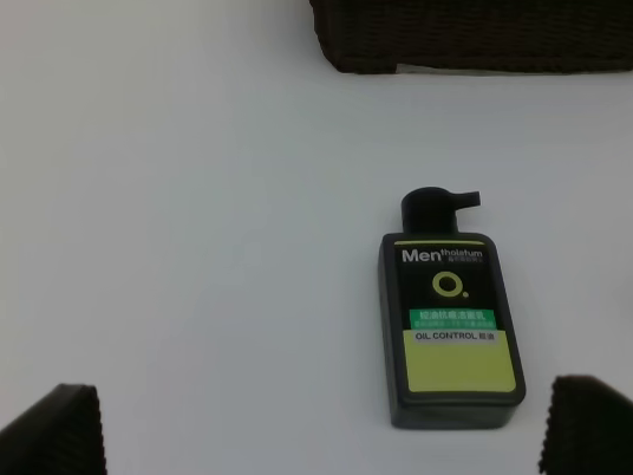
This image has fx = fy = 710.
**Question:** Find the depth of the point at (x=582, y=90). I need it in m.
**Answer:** 0.535 m

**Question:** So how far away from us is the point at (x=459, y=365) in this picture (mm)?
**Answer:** 368 mm

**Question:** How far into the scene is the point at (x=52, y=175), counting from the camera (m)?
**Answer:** 0.482 m

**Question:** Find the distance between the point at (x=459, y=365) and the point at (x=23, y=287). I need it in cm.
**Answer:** 26.1 cm

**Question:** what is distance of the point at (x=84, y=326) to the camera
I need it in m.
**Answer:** 0.419 m

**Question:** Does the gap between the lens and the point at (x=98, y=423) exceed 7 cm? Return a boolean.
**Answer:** True

